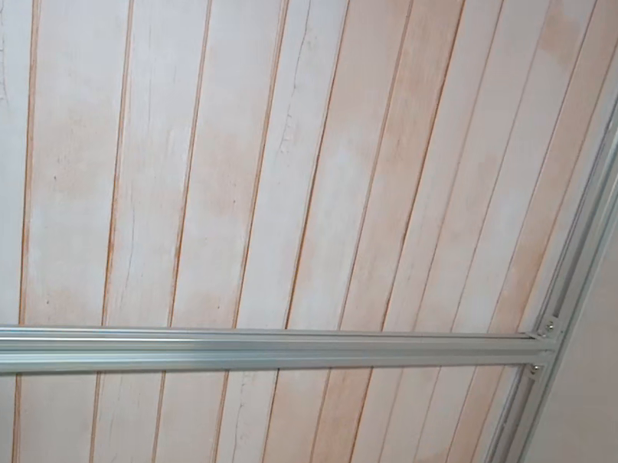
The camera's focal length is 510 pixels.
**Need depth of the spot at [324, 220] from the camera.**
Around 560 mm.

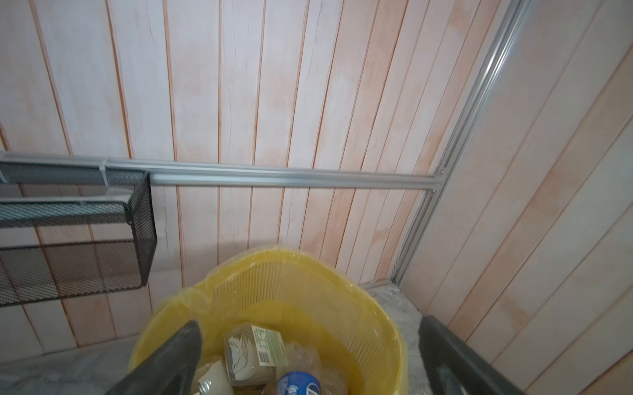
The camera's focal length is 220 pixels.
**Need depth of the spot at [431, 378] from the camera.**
Around 86 mm.

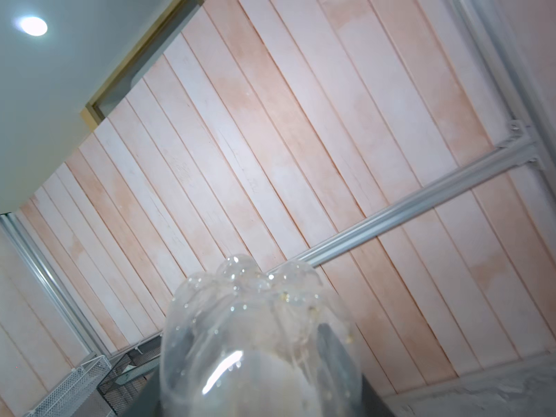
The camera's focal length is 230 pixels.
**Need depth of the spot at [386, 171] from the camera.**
Around 487 mm.

